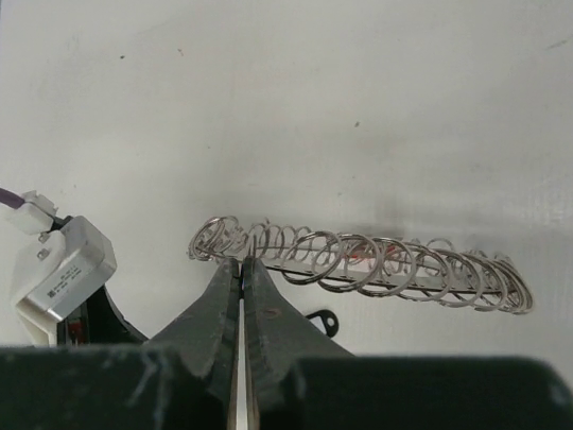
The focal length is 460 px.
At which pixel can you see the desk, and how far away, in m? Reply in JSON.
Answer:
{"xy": [433, 82], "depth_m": 0.315}

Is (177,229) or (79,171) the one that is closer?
(177,229)

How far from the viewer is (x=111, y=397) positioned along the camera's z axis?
0.030 m

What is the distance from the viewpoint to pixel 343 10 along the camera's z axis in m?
0.356

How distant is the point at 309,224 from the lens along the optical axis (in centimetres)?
36.9

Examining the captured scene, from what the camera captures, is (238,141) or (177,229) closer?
(238,141)

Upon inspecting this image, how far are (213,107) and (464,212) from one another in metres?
0.248

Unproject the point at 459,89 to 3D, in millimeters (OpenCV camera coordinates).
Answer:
(111, -81, 304)

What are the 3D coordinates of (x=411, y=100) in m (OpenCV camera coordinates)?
(0.085, -0.079, 0.323)

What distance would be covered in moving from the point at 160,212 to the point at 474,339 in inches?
12.51

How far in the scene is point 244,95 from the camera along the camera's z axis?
0.413m

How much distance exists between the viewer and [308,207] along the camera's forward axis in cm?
36.9

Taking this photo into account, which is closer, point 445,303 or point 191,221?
point 445,303

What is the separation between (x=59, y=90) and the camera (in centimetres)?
61.9

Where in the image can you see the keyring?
(359, 261)

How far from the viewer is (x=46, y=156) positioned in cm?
63.3

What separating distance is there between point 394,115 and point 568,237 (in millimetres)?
132

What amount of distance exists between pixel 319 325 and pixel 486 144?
0.177 meters

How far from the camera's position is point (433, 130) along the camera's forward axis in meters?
0.314
